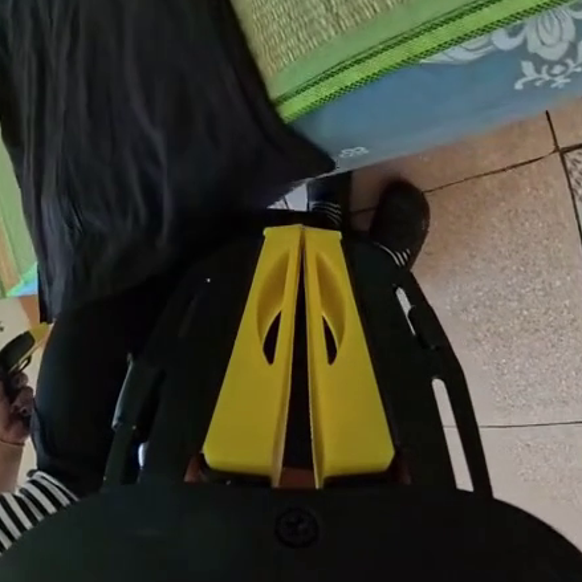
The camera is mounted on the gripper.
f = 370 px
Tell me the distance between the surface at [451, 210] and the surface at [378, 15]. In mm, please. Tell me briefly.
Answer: 576 mm
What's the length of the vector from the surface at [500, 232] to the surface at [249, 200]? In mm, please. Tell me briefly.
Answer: It's about 537 mm.
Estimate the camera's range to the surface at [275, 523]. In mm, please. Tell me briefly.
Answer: The camera is 49 mm from the surface at [275, 523].
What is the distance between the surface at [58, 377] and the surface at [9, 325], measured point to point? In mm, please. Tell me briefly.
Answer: Roughly 3049 mm.
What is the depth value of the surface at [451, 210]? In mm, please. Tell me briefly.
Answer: Depth: 651 mm.
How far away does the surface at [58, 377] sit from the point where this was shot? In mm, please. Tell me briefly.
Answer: The camera is 373 mm from the surface at [58, 377].
